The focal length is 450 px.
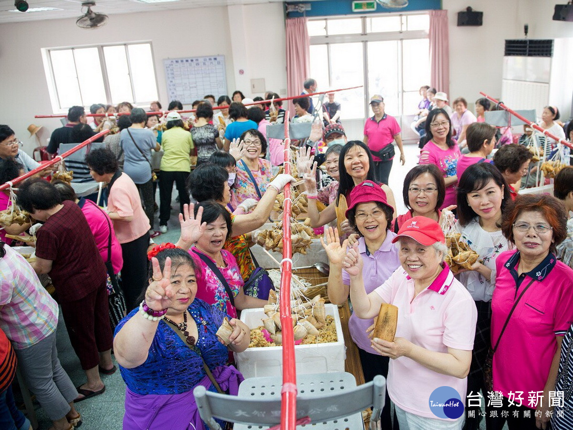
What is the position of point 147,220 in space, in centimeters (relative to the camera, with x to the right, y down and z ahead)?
(-115, 5, 372)

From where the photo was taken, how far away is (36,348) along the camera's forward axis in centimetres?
233

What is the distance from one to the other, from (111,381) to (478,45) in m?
9.77

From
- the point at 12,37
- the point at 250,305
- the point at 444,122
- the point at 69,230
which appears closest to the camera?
the point at 250,305

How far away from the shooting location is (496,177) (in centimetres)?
208

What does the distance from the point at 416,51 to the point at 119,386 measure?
946cm

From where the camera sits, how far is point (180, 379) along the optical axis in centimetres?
157

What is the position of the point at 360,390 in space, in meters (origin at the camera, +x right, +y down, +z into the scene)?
(0.15, 0.37, 0.93)

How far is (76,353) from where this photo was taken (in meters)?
2.83

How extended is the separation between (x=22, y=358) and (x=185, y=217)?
135 centimetres

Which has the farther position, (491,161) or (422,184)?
(491,161)

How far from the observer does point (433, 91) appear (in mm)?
8336

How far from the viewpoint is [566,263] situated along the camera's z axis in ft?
6.75

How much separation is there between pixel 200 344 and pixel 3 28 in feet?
35.2

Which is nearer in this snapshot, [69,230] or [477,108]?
[69,230]

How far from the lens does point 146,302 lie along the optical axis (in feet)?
4.32

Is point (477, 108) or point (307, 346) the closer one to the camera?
point (307, 346)

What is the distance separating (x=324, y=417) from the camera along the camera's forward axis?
943 millimetres

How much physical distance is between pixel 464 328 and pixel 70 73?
11.0 meters

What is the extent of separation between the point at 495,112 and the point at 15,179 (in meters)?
4.06

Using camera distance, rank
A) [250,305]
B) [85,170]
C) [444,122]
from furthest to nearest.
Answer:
[85,170], [444,122], [250,305]

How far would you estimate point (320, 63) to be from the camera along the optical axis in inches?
399

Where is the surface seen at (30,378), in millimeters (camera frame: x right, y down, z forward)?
(-1362, 869, 2383)
